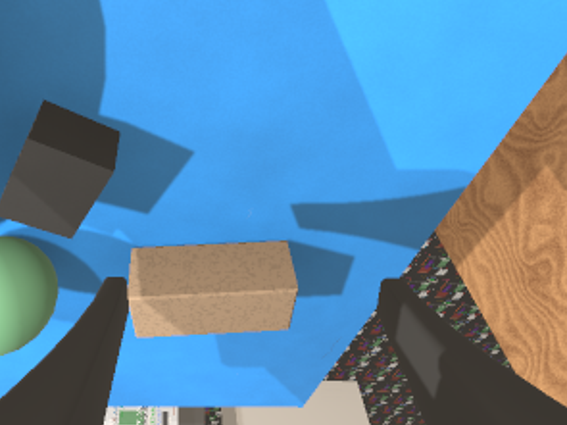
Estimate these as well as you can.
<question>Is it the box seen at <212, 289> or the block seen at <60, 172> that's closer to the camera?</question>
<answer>The block</answer>
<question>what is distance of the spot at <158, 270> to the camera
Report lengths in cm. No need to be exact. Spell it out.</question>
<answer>Sixteen centimetres</answer>
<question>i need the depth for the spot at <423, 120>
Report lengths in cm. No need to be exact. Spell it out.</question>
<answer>Fifteen centimetres</answer>
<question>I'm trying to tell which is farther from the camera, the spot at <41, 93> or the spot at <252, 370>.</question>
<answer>The spot at <252, 370></answer>
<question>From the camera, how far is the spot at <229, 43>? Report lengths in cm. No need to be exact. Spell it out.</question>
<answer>Eleven centimetres</answer>
